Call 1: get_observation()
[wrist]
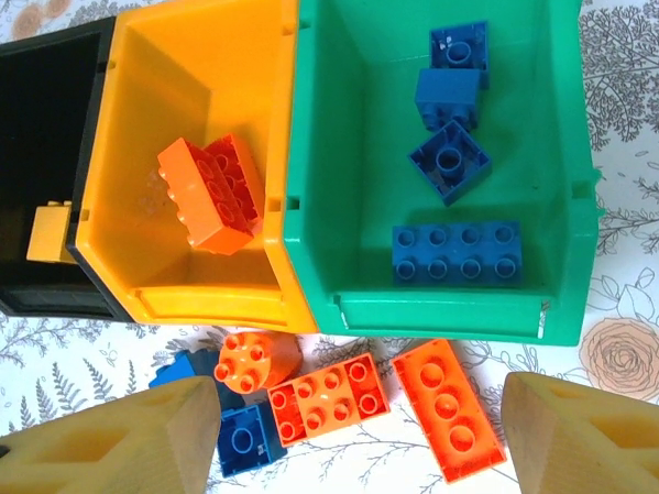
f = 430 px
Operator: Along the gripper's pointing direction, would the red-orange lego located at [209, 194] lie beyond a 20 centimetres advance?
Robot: No
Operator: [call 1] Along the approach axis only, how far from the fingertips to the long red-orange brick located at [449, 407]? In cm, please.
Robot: 8.7 centimetres
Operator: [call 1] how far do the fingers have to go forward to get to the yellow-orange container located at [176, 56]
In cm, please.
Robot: 22.3 centimetres
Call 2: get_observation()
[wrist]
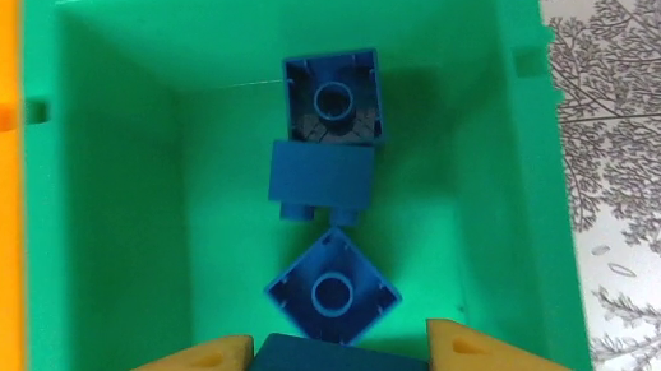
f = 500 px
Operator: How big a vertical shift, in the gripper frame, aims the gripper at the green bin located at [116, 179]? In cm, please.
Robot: 1.0 centimetres up
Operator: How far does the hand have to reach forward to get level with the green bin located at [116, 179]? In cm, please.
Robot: 5.3 centimetres
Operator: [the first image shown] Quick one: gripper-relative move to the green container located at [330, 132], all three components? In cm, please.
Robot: 1.2 centimetres left, 2.6 centimetres up, 14.3 centimetres forward
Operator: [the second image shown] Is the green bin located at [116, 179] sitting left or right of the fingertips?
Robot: Left
